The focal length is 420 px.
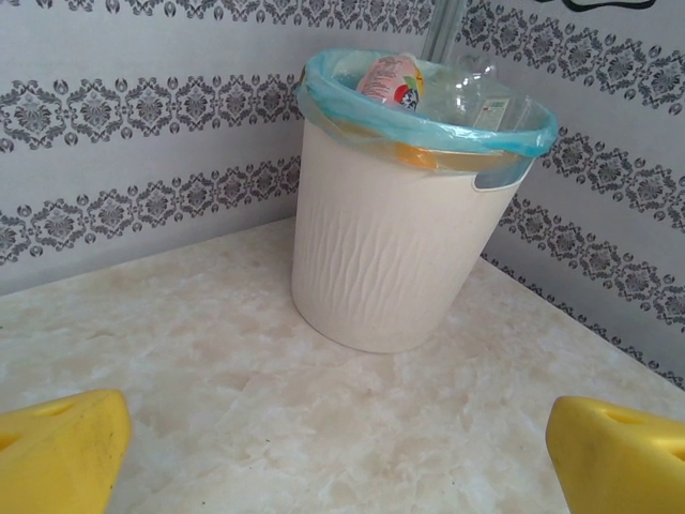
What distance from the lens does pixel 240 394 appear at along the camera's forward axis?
44.7cm

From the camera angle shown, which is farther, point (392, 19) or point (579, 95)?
point (392, 19)

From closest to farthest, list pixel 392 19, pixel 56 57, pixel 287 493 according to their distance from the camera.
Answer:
1. pixel 287 493
2. pixel 56 57
3. pixel 392 19

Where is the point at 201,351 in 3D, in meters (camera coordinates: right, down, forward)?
(-0.153, 0.105, 0.482)

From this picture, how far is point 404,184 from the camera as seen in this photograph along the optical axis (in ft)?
1.231

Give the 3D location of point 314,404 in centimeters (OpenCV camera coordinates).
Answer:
(-2.3, 15.5, 45.5)

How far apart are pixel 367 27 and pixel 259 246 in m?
0.383

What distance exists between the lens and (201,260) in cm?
60.8

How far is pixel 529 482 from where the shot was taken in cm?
42.6

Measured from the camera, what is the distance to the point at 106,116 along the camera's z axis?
1.554 ft

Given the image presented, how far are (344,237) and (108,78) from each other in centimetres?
31.1

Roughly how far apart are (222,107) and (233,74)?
4.6cm

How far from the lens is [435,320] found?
20.86 inches

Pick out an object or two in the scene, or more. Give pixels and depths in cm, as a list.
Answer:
- bin (385,246): 42.4 cm

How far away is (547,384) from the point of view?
53.9 centimetres

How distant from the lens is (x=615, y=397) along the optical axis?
54.5 cm

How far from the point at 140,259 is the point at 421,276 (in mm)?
389

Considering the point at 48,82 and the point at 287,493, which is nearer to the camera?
the point at 287,493
